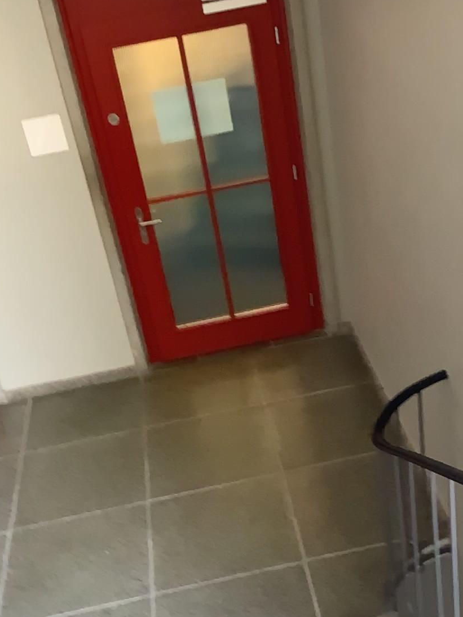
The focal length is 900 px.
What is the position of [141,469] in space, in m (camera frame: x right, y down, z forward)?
(-0.50, 0.89, 4.96)

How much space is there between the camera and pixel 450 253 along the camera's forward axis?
328 centimetres

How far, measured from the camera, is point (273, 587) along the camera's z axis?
4.01 meters

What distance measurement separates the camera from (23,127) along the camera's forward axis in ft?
16.6

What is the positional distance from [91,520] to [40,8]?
8.72 feet

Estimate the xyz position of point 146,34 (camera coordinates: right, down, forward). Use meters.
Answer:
(-0.46, -1.48, 5.01)

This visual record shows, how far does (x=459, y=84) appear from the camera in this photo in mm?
2832

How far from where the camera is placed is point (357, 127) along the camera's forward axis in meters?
4.49

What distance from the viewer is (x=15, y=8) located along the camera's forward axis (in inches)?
188

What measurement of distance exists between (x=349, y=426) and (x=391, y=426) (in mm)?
542

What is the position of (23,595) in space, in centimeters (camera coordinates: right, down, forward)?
(-98, 136, 420)

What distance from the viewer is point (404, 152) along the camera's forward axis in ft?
11.9

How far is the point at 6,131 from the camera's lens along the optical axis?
16.6ft

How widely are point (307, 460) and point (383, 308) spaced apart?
3.02 feet

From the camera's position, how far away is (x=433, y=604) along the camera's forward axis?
134 inches
